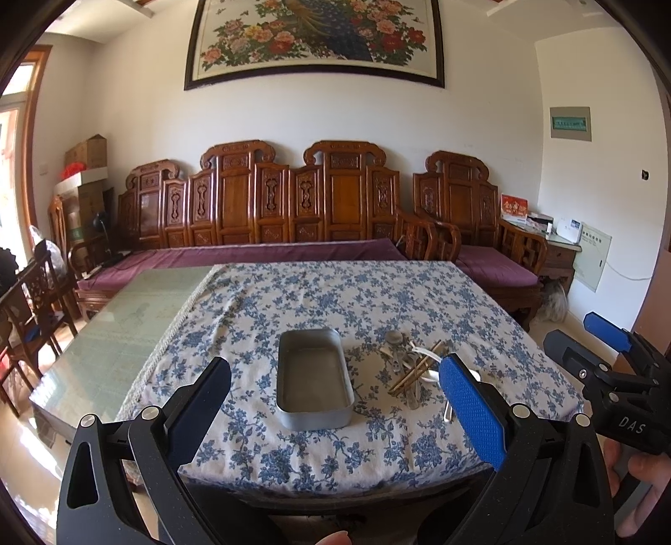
> What distance is the spot at (373, 72) from the camera at in metres?
That's 1.26 meters.
> How much distance separates the camera from the spot at (365, 324) in metres?
The depth is 0.64 meters.
> i need the depth for the spot at (280, 81)
(Unit: metres)
That's 1.27 meters.
> The spot at (355, 341) or the spot at (115, 264): which one is farther away from the camera?
The spot at (115, 264) is farther.
> What's the distance from my viewpoint to the spot at (184, 269) in metres?
Around 0.93 meters.
